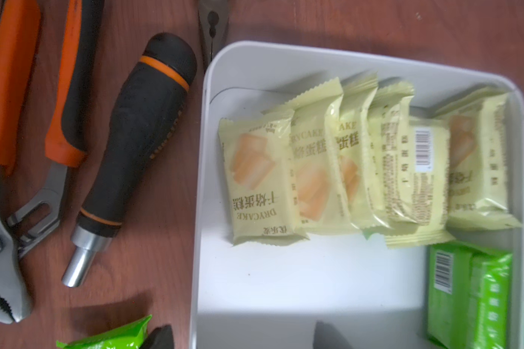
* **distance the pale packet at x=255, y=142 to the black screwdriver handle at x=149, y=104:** 6.5 centimeters
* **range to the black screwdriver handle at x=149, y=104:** 14.6 centimeters
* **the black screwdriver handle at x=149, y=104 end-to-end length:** 12.0 centimeters
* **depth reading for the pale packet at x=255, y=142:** 15.5 centimeters
